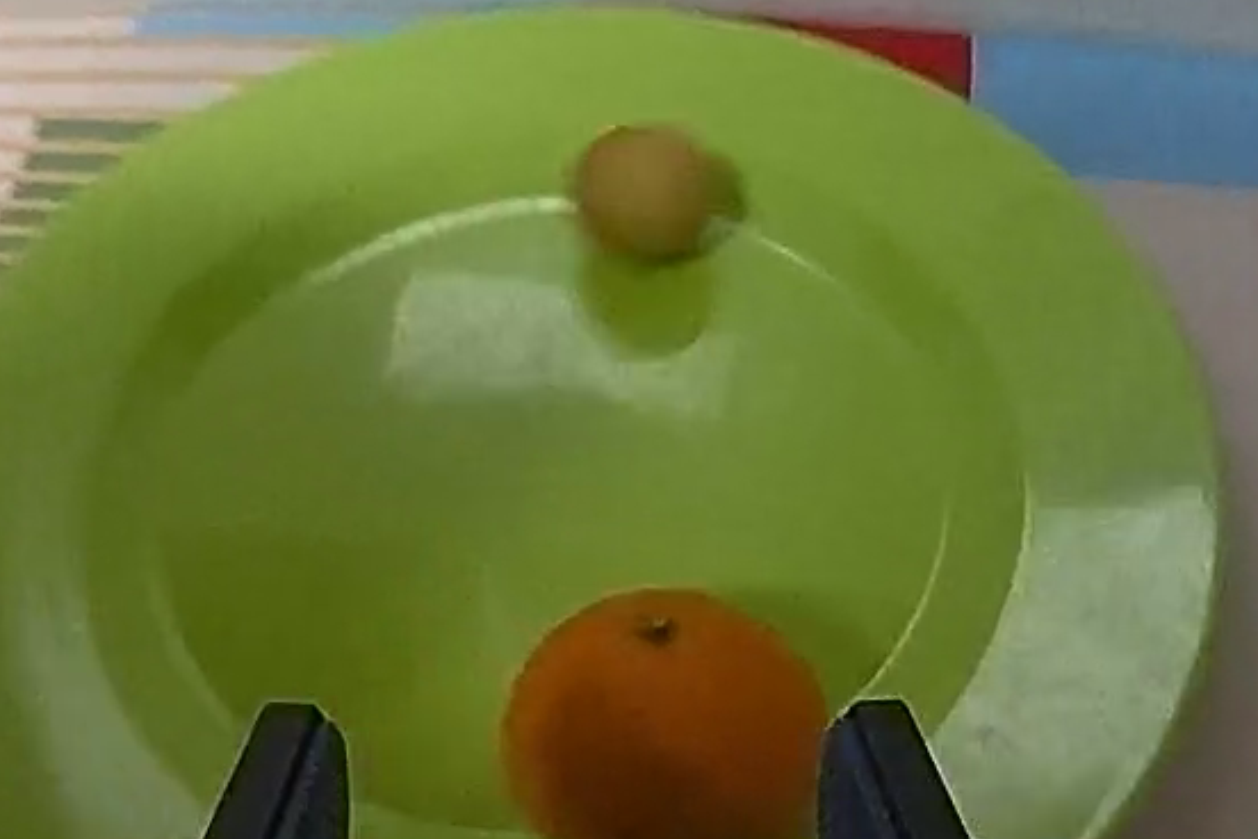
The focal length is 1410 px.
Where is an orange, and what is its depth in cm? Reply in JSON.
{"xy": [666, 769], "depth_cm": 16.3}
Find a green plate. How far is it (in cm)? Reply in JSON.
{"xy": [1088, 598], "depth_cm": 19.6}
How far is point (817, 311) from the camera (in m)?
0.250
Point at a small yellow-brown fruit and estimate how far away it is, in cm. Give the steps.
Pixel: (648, 192)
Opposite edges: (588, 148), (713, 244)
Apparent size = √((713 - 588)² + (244 - 148)²) = 158 px
Physical size ≈ 2.9 cm
Distance from the camera = focal length × physical size / apparent size = 1410 × 2.9 / 158 = 25.9 cm
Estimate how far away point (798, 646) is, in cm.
20.6
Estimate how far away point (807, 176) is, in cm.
26.4
